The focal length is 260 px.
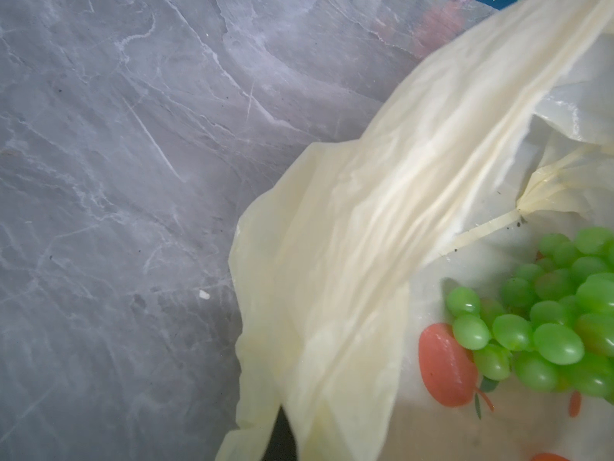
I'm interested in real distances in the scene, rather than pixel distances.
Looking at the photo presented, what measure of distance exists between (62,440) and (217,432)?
6.1 cm

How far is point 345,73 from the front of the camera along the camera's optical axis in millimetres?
228

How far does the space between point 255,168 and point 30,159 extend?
12.1cm

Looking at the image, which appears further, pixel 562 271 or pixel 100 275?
pixel 562 271

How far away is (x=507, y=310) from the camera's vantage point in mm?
177

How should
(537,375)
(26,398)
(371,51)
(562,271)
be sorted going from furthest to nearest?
(371,51) → (562,271) → (537,375) → (26,398)

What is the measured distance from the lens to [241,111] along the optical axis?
0.188 metres

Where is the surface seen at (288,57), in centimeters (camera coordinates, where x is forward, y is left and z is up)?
(21.9, 1.6, 13.7)

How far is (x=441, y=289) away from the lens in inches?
6.79

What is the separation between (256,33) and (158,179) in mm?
150

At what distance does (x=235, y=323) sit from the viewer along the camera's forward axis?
13.9 cm

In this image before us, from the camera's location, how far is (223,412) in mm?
124

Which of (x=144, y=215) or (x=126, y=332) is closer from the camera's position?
(x=126, y=332)

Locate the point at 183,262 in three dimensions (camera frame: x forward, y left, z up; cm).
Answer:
(14.3, 6.8, -1.7)

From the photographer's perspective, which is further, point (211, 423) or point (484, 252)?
point (484, 252)

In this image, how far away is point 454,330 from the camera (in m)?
0.159

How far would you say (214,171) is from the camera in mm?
167

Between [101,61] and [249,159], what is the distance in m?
0.117

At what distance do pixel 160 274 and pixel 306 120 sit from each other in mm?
141

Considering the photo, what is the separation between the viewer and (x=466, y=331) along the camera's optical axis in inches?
5.97

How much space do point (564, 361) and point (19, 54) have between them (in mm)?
353

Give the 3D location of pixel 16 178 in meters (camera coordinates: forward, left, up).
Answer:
(0.139, 0.154, 0.026)

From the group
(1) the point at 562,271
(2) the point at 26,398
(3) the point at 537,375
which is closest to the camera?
(2) the point at 26,398
